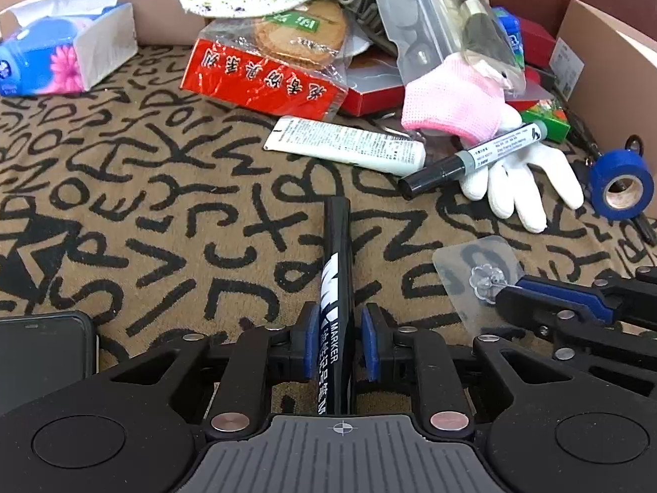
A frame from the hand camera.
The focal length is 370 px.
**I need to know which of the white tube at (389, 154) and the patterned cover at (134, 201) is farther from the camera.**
the white tube

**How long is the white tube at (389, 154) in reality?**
10.3 cm

